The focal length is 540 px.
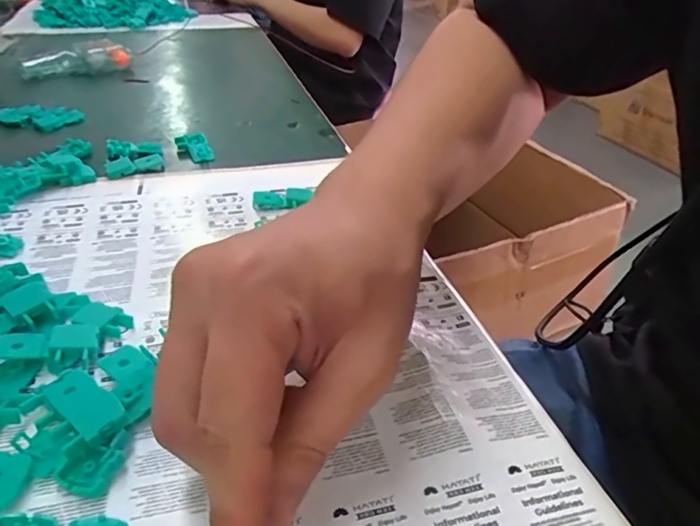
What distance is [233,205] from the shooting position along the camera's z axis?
38.3cm

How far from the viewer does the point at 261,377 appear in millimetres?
150

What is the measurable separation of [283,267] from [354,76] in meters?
0.99

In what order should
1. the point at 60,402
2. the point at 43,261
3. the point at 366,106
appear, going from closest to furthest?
the point at 60,402 → the point at 43,261 → the point at 366,106

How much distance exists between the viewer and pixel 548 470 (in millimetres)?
209

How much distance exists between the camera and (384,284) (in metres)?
0.18

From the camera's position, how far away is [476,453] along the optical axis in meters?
0.21

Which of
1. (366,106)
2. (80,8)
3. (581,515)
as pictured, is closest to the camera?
(581,515)

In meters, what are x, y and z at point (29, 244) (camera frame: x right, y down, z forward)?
(-0.199, -0.012, 0.334)

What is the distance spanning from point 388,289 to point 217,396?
0.211ft

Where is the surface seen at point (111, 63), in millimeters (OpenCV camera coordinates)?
(-287, -239, 649)

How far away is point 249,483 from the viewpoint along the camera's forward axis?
149 millimetres

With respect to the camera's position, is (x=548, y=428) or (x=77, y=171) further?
(x=77, y=171)

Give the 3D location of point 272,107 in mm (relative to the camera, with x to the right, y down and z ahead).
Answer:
(-84, -167, 579)

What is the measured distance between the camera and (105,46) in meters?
0.66

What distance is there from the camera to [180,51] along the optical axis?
2.490ft

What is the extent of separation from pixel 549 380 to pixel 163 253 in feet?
0.84

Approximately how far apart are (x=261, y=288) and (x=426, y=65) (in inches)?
8.77

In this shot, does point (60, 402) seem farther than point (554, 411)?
No

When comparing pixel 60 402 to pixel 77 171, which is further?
pixel 77 171

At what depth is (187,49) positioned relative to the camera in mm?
772

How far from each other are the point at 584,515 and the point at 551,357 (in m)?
0.17

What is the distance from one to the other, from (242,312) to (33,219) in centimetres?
27.7
